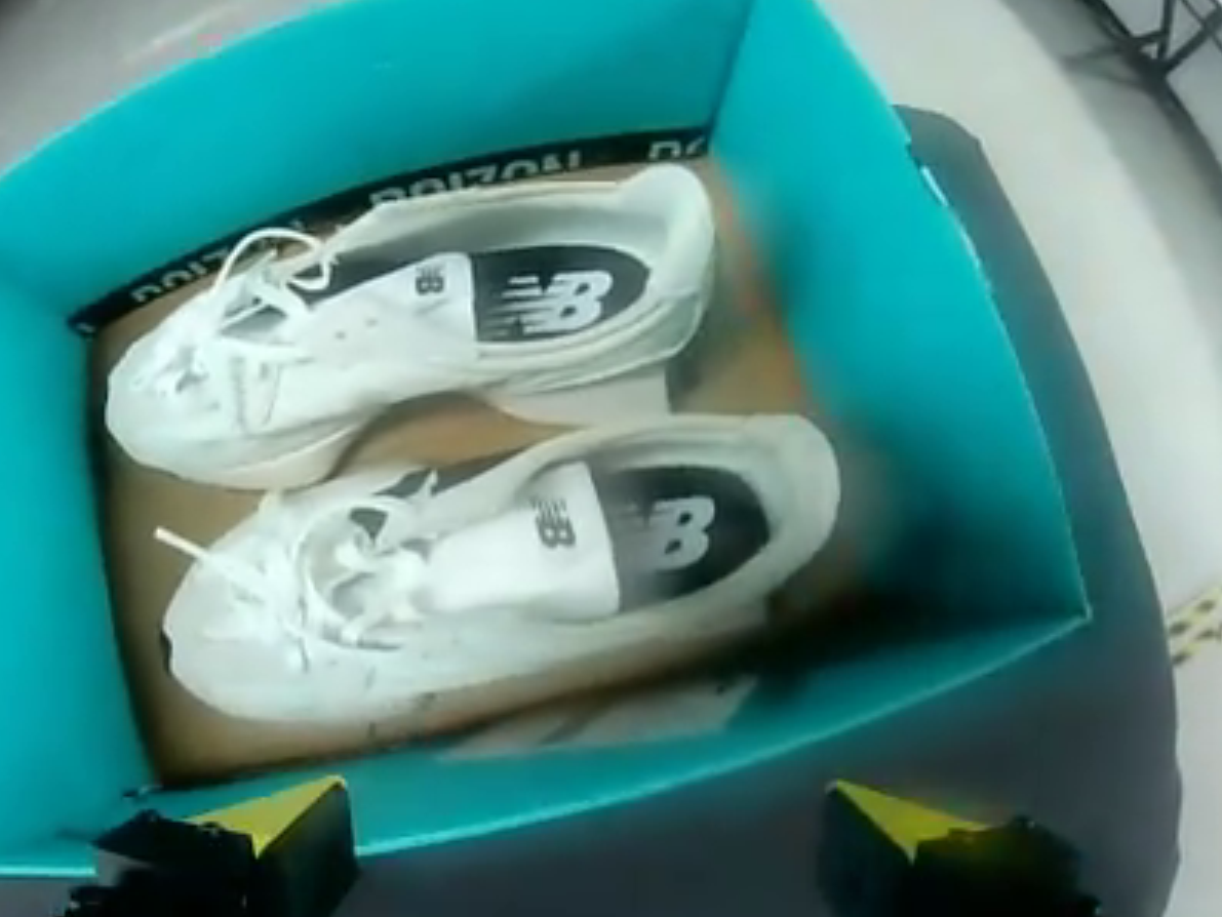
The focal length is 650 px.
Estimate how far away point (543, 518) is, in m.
0.216
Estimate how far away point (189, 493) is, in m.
0.294
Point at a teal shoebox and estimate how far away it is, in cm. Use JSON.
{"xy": [481, 75], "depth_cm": 22.5}
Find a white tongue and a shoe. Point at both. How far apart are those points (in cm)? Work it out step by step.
White tongue: pixel (543, 552), depth ≈ 21.4 cm
Shoe: pixel (380, 595), depth ≈ 21.7 cm
Difference in the image plane ≈ 5.9 cm
Depth difference = 21.7 - 21.4 = 0.3 cm
Straight-line distance = √(difference in the image plane² + depth difference²) = √(5.9² + 0.3²) = 5.9 cm
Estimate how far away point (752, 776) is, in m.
0.305
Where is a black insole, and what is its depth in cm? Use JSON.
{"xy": [687, 521], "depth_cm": 26.4}
